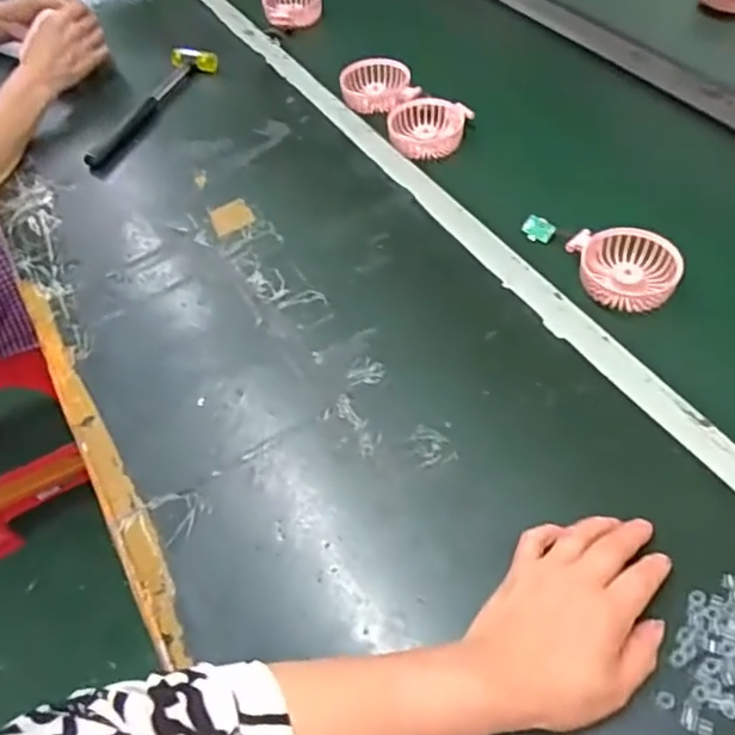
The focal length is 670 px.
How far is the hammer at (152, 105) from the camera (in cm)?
86.4
